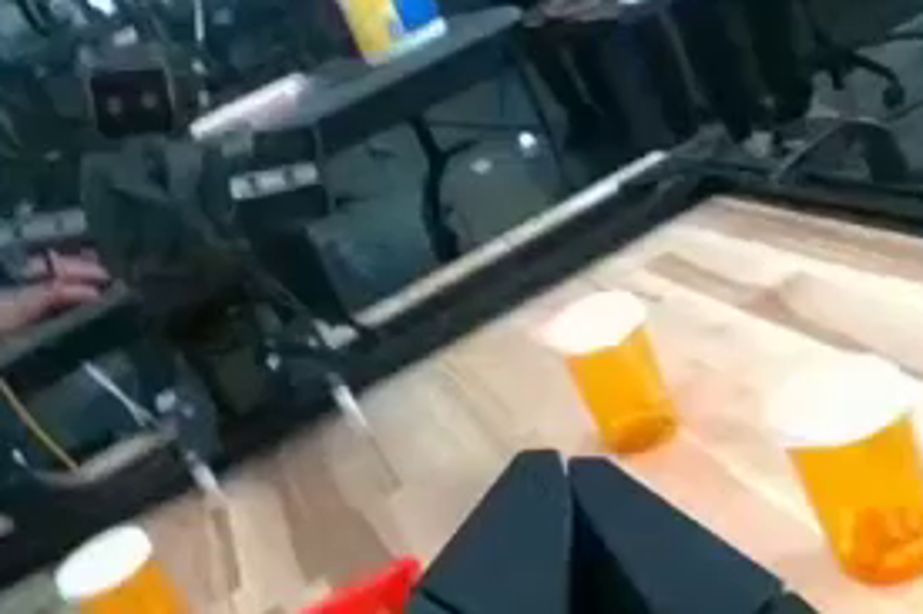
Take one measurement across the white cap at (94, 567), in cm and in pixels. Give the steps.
Physical size ≈ 4.6 cm
Edges: (59, 585), (149, 540)
Size in pixels = √((149 - 59)² + (585 - 540)²) = 101 px
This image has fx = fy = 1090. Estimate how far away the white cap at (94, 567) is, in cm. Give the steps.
Distance from the camera = focal length · physical size / size in pixels = 1090 · 4.6 / 101 = 49.6 cm
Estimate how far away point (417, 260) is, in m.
4.057
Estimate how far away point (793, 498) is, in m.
0.432
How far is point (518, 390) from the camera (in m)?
0.647
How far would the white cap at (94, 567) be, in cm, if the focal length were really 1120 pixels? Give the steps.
Distance from the camera = focal length · physical size / size in pixels = 1120 · 4.6 / 101 = 51.0 cm
